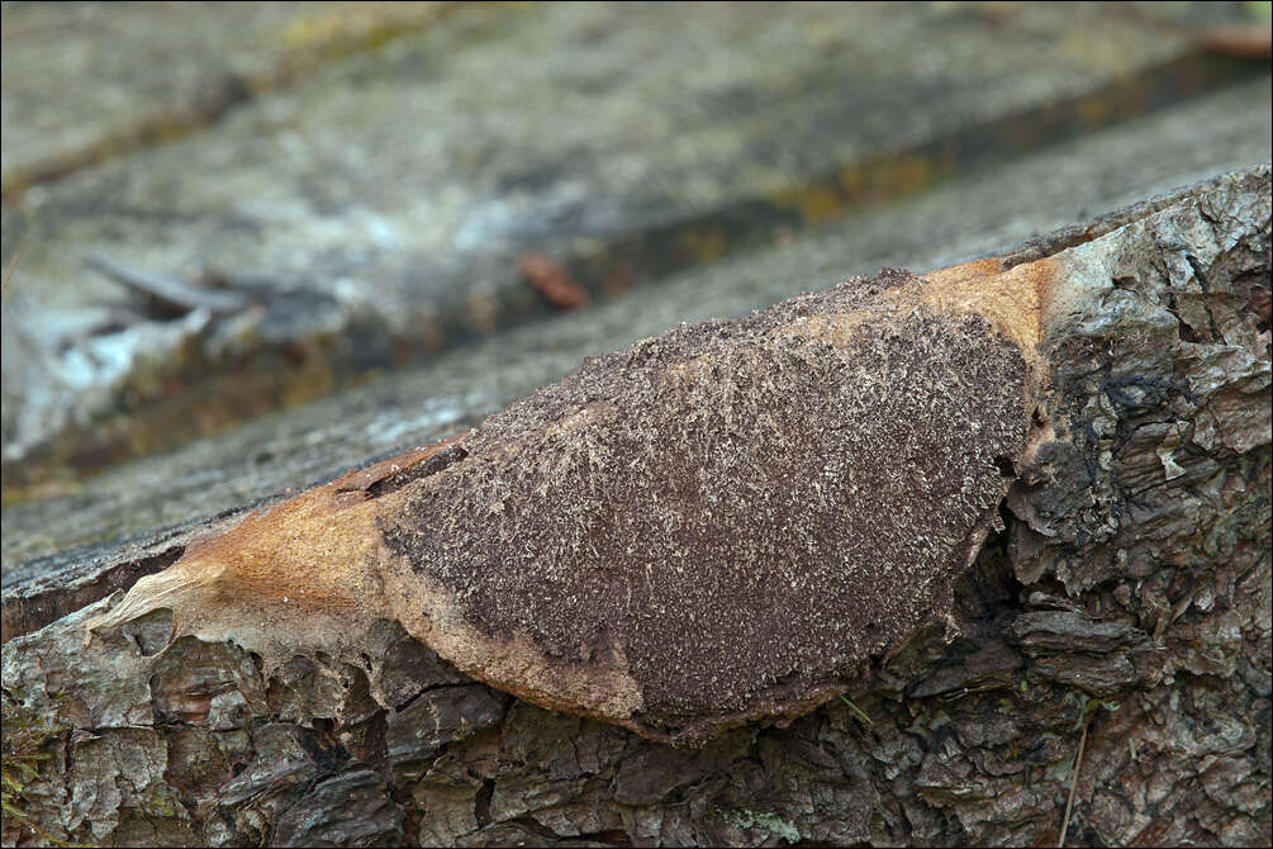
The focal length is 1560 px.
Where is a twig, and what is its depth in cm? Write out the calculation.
Location: (166, 289)
Endpoints: (84, 261), (242, 308)
Size in pixels = sqrt((242 - 84)^2 + (308 - 261)^2) = 165 px
Physical size ≈ 2.6 cm
Distance from the camera = focal length * physical size / size in pixels = 1560 * 2.6 / 165 = 24.6 cm
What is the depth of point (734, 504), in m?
0.150
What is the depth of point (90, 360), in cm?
24.4
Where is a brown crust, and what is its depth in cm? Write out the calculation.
Location: (669, 515)
Endpoints: (103, 621), (1027, 414)
Size in pixels = sqrt((1027 - 103)^2 + (621 - 414)^2) = 947 px
Physical size ≈ 9.2 cm
Distance from the camera = focal length * physical size / size in pixels = 1560 * 9.2 / 947 = 15.2 cm
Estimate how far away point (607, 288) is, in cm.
26.5
